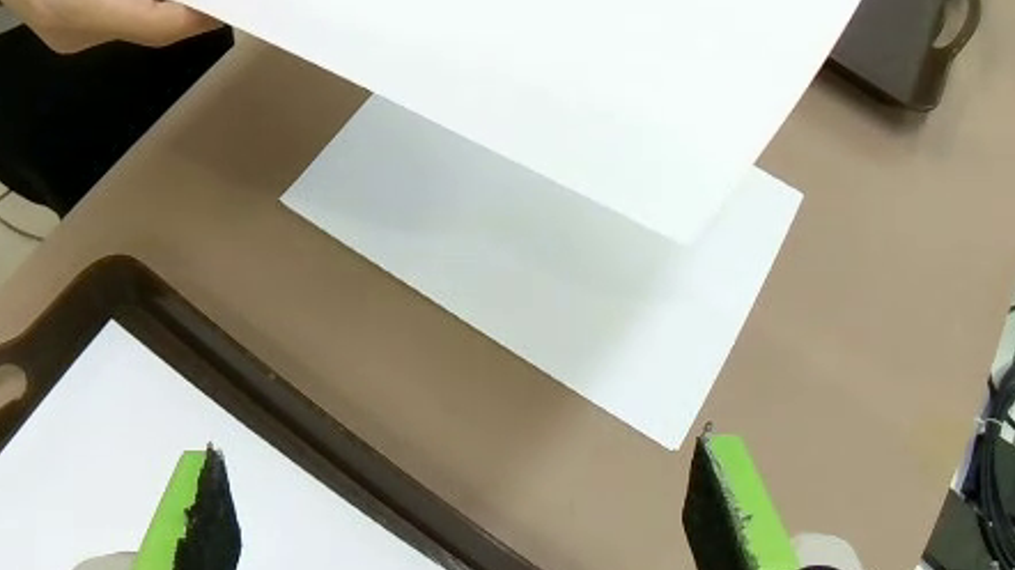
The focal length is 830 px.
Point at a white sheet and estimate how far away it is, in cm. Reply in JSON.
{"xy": [616, 311], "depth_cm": 52.0}
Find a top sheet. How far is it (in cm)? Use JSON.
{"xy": [602, 1], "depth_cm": 36.2}
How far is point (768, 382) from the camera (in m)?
0.504
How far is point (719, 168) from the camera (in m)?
0.330
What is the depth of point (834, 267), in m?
0.542
